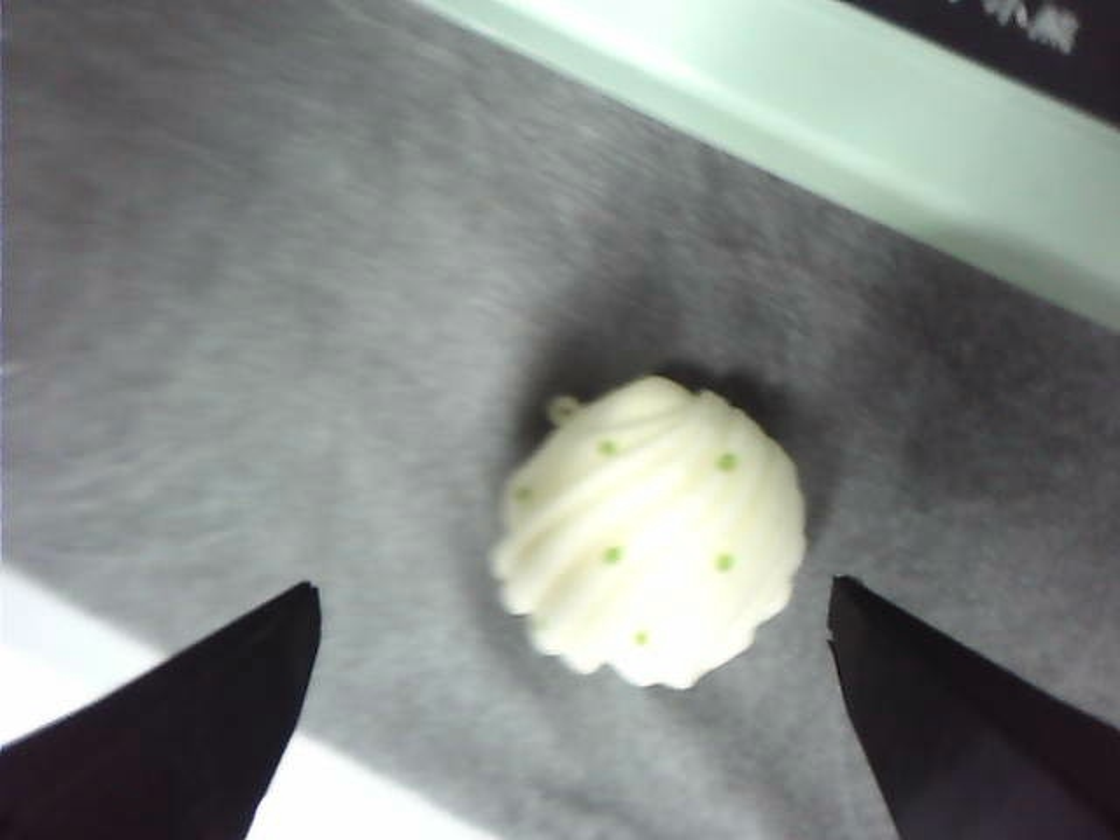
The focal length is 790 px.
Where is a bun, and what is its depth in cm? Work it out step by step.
Position in the image: (653, 527)
Edge pixels: (506, 489), (793, 577)
Span in the image = √((793 - 506)² + (577 - 489)²) = 300 px
True span ≈ 5.6 cm
Distance from the camera = focal length · true span / span in the image = 790 · 5.6 / 300 = 14.7 cm
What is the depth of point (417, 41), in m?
0.158
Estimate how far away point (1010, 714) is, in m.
0.081
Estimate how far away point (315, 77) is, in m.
0.161
